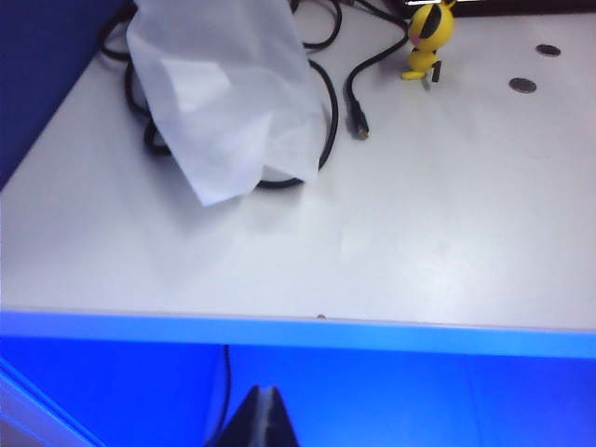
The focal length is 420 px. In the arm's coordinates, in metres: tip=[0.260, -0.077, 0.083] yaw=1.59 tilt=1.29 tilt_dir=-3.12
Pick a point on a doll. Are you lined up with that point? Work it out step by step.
Doll: at (431, 32)
Spot straight below the gripper: below the picture
Error right in the picture: about 0.088 m
Error up in the picture: about 0.246 m
Picture right, in the arm's axes = (cos(yaw), sin(yaw)) = (cos(1.59), sin(1.59)) = (-0.019, 1.000)
Picture up, in the arm's axes = (-sin(yaw), cos(yaw)) = (-1.000, -0.019)
Move = error right * picture right + error up * picture up = 0.088 * (-0.019, 1.000) + 0.246 * (-1.000, -0.019) = (-0.248, 0.083) m
Target = tip + move = (0.260, -0.077) + (-0.248, 0.083) = (0.012, 0.006) m
Length of the move = sqrt((-0.248)^2 + 0.083^2) = 0.262 m
Lined up (within 0.02 m)? 0.262 >= 0.02, so no
